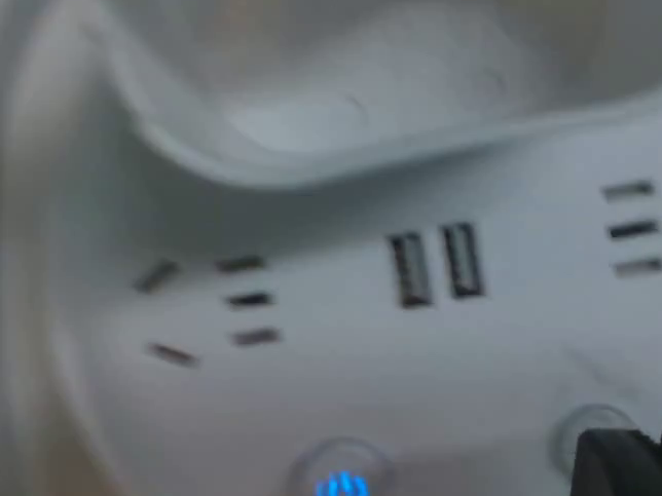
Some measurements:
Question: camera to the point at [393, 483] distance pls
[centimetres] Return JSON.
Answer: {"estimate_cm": 15.6}

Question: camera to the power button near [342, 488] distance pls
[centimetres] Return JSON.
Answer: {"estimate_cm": 15.5}

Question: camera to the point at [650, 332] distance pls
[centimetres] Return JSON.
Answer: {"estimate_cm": 15.5}

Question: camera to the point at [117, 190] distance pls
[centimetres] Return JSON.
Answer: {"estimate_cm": 15.2}

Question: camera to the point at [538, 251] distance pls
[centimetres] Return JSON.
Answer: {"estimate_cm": 15.3}

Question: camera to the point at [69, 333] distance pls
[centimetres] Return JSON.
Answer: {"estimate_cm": 15.8}

